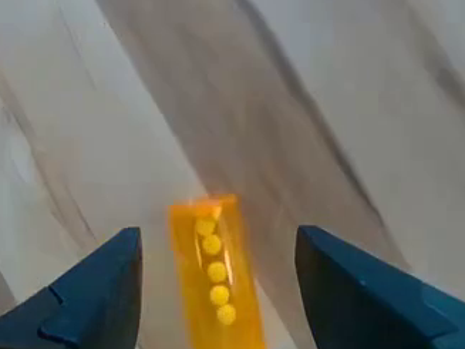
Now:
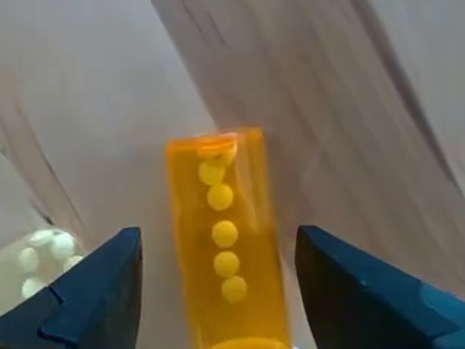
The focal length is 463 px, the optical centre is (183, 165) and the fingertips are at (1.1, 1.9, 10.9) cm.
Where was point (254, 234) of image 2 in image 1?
[238, 272]
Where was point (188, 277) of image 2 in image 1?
[188, 303]
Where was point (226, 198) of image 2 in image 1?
[216, 245]
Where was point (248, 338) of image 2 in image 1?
out of view
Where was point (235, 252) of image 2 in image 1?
[225, 286]
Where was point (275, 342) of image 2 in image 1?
out of view
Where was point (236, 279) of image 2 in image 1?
[227, 306]
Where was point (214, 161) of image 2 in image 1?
[206, 218]
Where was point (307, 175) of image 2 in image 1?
[276, 225]
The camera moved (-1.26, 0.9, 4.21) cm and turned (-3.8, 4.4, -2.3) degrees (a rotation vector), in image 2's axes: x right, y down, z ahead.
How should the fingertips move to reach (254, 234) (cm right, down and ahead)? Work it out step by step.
Same point in image 1: (238, 272)
Lens distortion: small
With the camera's turn undone = (238, 272) rotated by (3.8, -4.4, 2.3) degrees = (198, 241)
Disparity in x = 198 − 254 = -56 px
Pixels from centre = 198 − 183 = 15 px
Depth = (focal length × move right − pixels from centre × move ahead) ÷ disparity = (463 × (-1.26) − 15 × 4.21) ÷ (-56) = (-583.38 − 63.15) ÷ (-56) = -646.53 ÷ (-56) = 11.5 cm
Right of the camera = (x − centre x) × depth ÷ focal length = (254 − 183) × 11.5 ÷ 463 = 1.8 cm
Down from the camera = (y − centre y) × depth ÷ focal length = (234 − 165) × 11.5 ÷ 463 = 1.7 cm
Offset = (right, down, depth) − fingertips = (1.8, 1.7, 11.5) − (1.1, 1.9, 10.9) = (0.7, -0.2, 0.6) cm
Between the fingers? maybe
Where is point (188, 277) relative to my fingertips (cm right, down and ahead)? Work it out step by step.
Same point in image 1: (188, 303)
Lens distortion: small
With the camera's turn undone = (188, 303) rotated by (3.8, -4.4, 2.3) degrees = (148, 270)
Disparity in x = 148 − 188 = -40 px
Pixels from centre = 148 − 183 = -35 px
Depth = (focal length × move right − pixels from centre × move ahead) ÷ disparity = (463 × (-1.26) − (-35) × 4.21) ÷ (-40) = (-583.38 − (-147.35)) ÷ (-40) = -436.03 ÷ (-40) = 10.9 cm
Right of the camera = (x − centre x) × depth ÷ focal length = (188 − 183) × 10.9 ÷ 463 = 0.1 cm
Down from the camera = (y − centre y) × depth ÷ focal length = (277 − 165) × 10.9 ÷ 463 = 2.6 cm
Offset = (right, down, depth) − fingertips = (0.1, 2.6, 10.9) − (1.1, 1.9, 10.9) = (-1.0, 0.7, 0.0) cm
Between the fingers? yes
